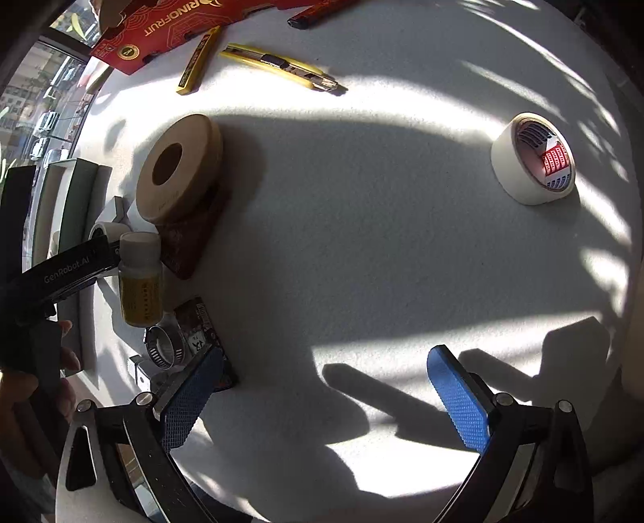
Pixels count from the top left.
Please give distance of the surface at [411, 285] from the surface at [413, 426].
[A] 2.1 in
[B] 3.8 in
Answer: B
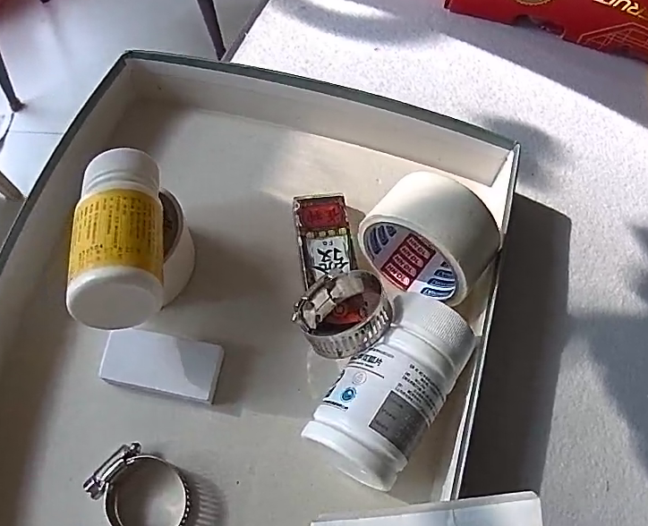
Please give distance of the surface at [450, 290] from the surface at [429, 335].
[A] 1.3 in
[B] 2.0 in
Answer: A
